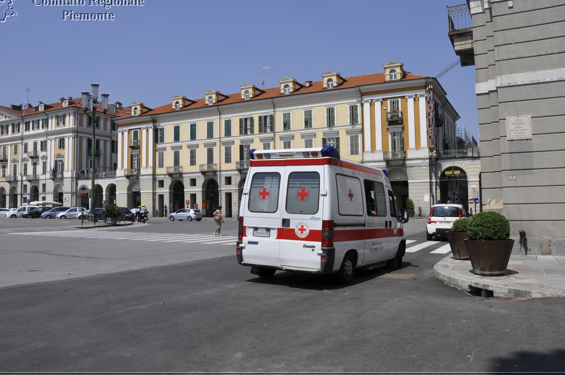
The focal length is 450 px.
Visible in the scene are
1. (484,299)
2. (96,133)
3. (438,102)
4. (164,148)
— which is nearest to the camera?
(484,299)

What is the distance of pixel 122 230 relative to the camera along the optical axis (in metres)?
29.6

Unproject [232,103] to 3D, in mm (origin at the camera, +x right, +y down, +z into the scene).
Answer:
(-6081, -10218, 54386)

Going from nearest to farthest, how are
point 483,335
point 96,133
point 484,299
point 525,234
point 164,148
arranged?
point 483,335 → point 484,299 → point 525,234 → point 164,148 → point 96,133

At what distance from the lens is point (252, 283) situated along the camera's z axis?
8568mm

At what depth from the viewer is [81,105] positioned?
2629 inches

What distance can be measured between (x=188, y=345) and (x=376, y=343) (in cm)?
197

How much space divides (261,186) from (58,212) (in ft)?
162

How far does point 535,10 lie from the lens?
37.4ft

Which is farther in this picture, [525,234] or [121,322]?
[525,234]

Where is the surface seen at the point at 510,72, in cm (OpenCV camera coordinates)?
(597, -300, 1158)

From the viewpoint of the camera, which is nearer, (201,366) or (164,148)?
(201,366)

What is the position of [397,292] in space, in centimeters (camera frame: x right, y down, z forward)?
(196, 180, 759)

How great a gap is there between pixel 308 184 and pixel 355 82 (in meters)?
44.1

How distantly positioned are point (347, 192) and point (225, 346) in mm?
4618

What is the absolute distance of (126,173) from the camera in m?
60.4

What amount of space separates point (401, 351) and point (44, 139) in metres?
76.9

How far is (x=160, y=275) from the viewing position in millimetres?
9807

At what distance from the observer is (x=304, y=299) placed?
7.09 metres

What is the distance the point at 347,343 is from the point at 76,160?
70181 millimetres

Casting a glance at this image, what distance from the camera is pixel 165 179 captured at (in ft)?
191

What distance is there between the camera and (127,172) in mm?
60273

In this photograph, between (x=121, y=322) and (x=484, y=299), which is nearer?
(x=121, y=322)
